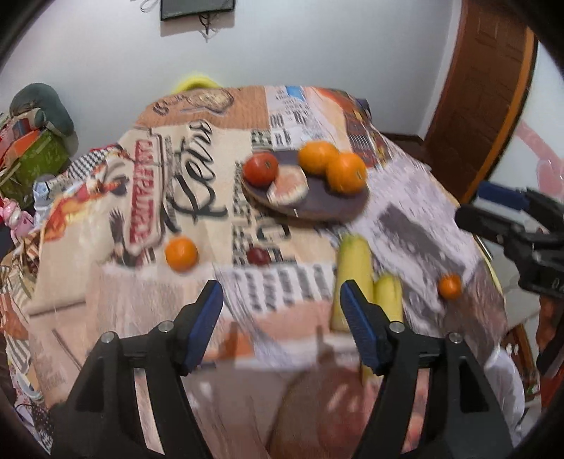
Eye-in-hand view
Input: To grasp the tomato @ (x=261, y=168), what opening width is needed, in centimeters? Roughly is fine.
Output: 5 cm.
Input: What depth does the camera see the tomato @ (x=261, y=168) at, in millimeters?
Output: 271 mm.
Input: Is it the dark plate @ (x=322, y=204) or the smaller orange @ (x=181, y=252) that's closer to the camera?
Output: The smaller orange.
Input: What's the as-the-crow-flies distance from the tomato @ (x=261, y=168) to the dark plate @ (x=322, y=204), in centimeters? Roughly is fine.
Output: 10 cm.
